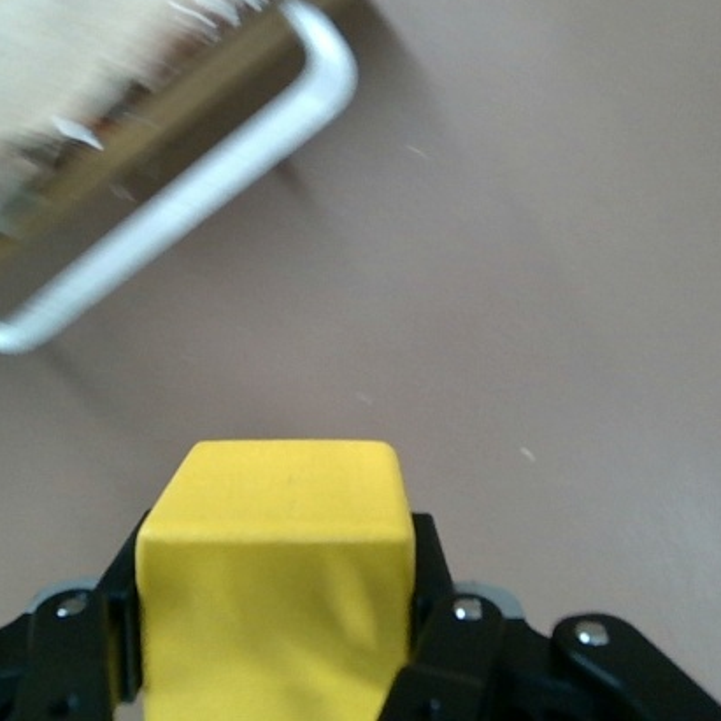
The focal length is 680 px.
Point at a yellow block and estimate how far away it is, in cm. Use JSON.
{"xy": [276, 555], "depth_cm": 12.0}
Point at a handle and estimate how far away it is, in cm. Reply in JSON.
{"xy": [320, 93], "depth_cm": 22.8}
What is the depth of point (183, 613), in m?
0.121
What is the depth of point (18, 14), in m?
0.283
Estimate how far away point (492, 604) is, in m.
0.114
